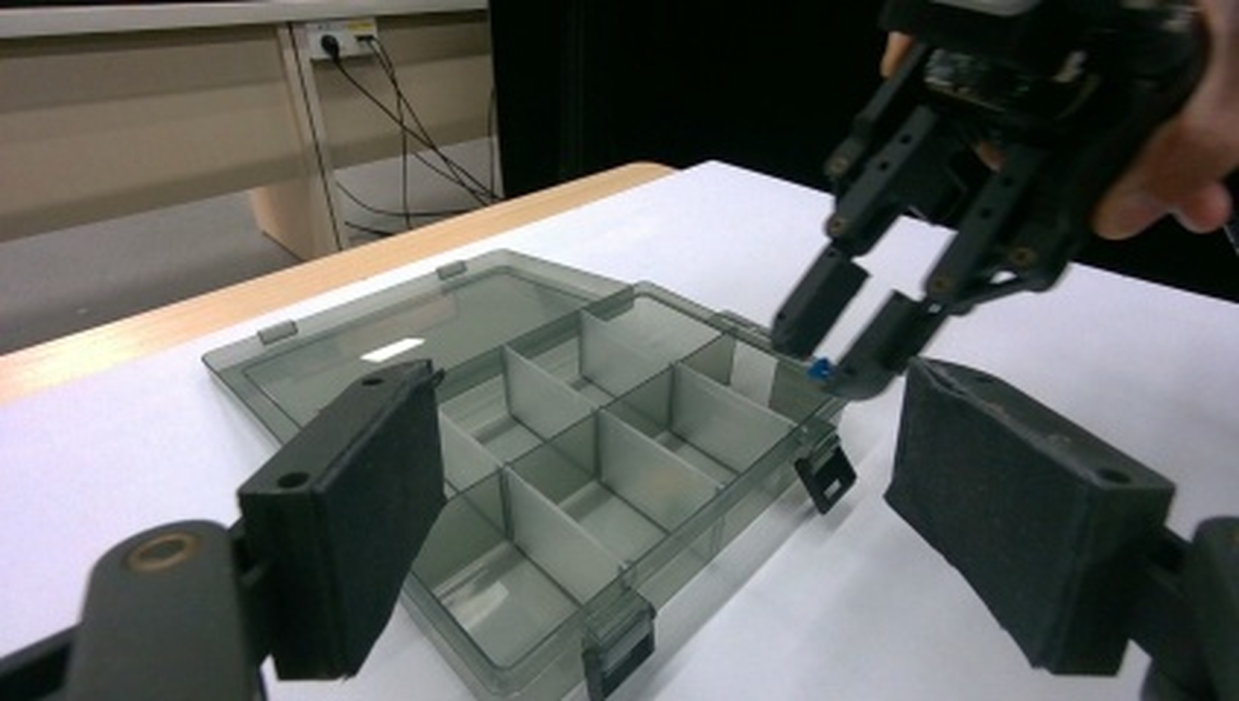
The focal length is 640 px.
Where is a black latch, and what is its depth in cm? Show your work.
Location: (618, 649)
Endpoints: (584, 670), (651, 608)
Size in pixels = sqrt((651 - 584)^2 + (670 - 608)^2) = 91 px
Physical size ≈ 2.7 cm
Distance from the camera = focal length * physical size / size in pixels = 640 * 2.7 / 91 = 19.0 cm
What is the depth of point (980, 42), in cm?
15.6
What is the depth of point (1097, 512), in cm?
6.5
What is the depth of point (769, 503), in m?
0.264
